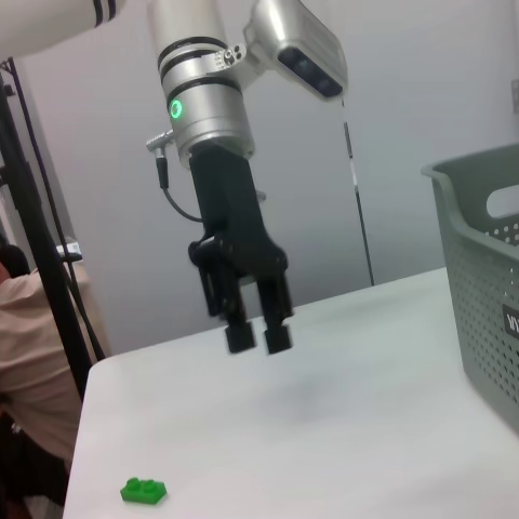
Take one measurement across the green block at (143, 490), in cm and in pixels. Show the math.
True size ≈ 3.4 cm
Edges: (122, 488), (166, 494)
Size in pixels = √((166 − 122)² + (494 − 488)²) = 44 px
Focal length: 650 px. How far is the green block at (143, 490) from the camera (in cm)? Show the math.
Distance = focal length × true size ÷ size in pixels = 650 × 3.4 ÷ 44 = 50.2 cm
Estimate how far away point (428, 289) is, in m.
0.836
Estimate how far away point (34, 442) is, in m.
1.419
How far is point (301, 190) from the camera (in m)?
0.946
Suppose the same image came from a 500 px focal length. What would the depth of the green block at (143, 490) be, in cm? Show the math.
Distance = focal length × true size ÷ size in pixels = 500 × 3.4 ÷ 44 = 38.6 cm
